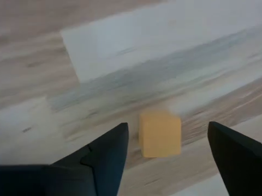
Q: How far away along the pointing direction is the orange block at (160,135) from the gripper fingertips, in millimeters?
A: around 24 millimeters
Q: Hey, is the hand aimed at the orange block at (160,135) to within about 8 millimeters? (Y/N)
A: N
